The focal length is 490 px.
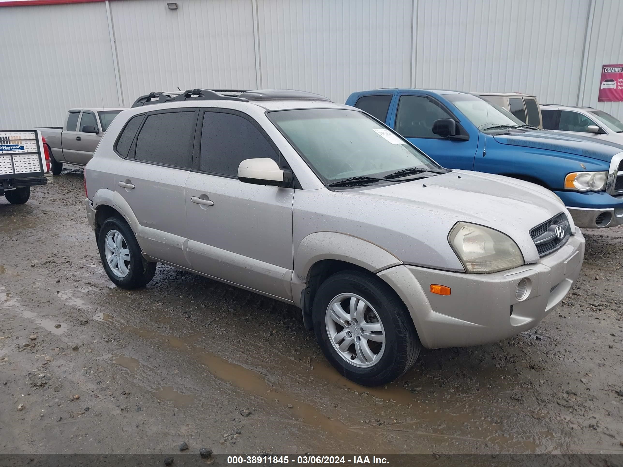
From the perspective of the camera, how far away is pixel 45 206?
9.89 m

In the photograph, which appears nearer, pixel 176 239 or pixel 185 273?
pixel 176 239

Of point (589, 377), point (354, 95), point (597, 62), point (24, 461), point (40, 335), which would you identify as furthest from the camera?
point (597, 62)

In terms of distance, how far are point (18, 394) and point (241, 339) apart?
5.18ft

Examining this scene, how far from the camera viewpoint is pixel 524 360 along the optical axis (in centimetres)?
353

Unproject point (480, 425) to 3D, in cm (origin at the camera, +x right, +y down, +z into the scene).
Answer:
(99, 112, 284)

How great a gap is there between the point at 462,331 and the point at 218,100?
2.72 meters

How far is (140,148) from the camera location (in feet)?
15.3

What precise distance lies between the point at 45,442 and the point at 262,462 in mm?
1278

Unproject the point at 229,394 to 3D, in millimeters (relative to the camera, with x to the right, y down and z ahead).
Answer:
(-544, 1064, 3207)

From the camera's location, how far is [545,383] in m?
3.23

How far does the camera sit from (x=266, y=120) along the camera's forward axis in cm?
367

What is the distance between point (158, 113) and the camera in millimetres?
4578

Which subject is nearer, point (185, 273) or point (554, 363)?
point (554, 363)

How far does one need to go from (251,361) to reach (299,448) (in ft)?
3.44

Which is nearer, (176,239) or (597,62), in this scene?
(176,239)

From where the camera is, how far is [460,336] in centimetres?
283

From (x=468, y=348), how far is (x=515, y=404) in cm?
73

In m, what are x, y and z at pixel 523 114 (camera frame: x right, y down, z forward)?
(3.43, -1.92, 7.87)

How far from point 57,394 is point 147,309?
4.70ft

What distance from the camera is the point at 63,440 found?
9.18ft

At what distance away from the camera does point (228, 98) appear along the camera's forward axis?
4121mm

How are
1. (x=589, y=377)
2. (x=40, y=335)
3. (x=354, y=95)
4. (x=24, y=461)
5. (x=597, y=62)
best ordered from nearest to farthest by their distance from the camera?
(x=24, y=461) < (x=589, y=377) < (x=40, y=335) < (x=354, y=95) < (x=597, y=62)
